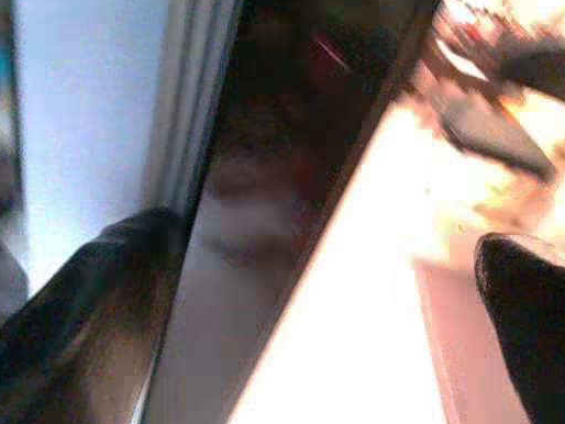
Question: Need to know the nearer one: the spot at pixel (186, 321) or the spot at pixel (56, 293).
Answer: the spot at pixel (56, 293)

Question: Need to know the nearer one: the spot at pixel (247, 376) or the spot at pixel (234, 167).
Answer: the spot at pixel (234, 167)

Question: Depth reading at the spot at pixel (195, 165)? Answer in mm. Roughly is fine. Don't use digits.
Answer: eighty-six millimetres

Question: How far from the spot at pixel (195, 165) is the spot at pixel (56, 293)? Answer in mm. Roughly is fine. Don't use digits.
Answer: thirty-five millimetres

Question: What distance separates the spot at pixel (35, 159) from the camera? Answer in mm. Roughly is fine. Don't use digits.
Answer: ninety-eight millimetres

Question: Find the distance between the spot at pixel (530, 415) and the spot at pixel (35, 159). Answer in mm. Roughly is fine. Don't use digits.
Answer: one hundred eleven millimetres

Question: In the actual world, the spot at pixel (186, 321) is how far from the spot at pixel (234, 167)? Answer in mm. Roughly is fine. Don't use digits.
Answer: forty-five millimetres

Question: How far does the camera sit from the spot at pixel (530, 415)? Answer in mm. Roughly is fine. Don't use digits.
Answer: eighty millimetres

